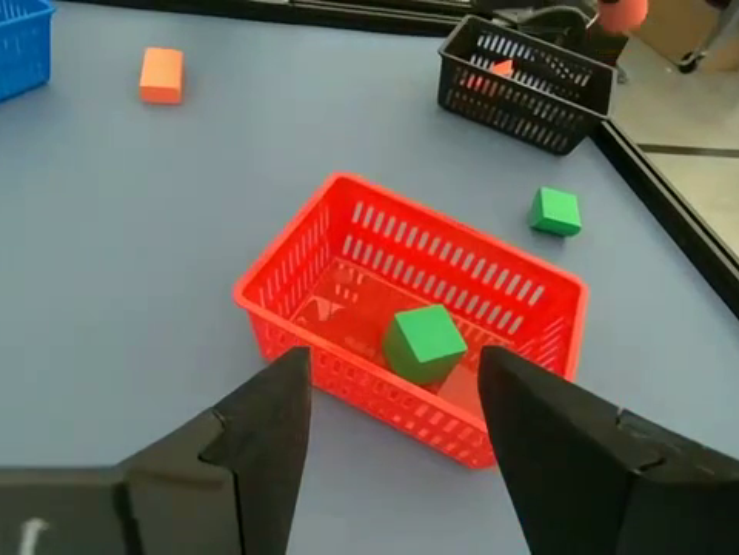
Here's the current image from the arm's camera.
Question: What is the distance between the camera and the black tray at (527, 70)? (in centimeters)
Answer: approx. 50.8 cm

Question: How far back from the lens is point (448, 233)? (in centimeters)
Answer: approx. 28.0 cm

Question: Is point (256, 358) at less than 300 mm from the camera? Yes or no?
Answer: yes

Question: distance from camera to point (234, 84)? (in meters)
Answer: approx. 0.421 m

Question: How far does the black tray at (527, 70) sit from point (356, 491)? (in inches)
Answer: approx. 17.6 in

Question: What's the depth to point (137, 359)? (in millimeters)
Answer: approx. 242 mm

